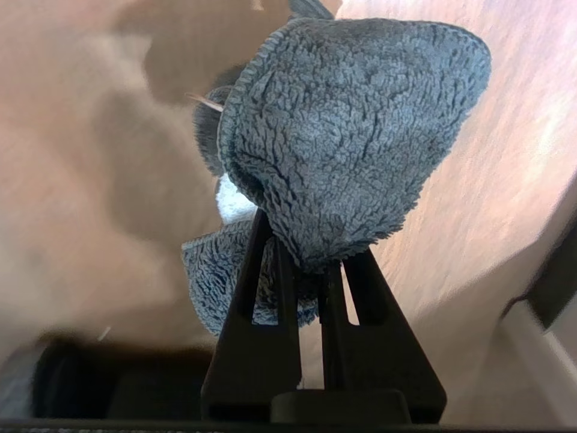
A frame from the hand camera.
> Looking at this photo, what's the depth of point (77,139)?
~31.0 cm
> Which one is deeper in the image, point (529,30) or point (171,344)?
point (171,344)
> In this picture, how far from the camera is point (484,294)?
~53.1 cm
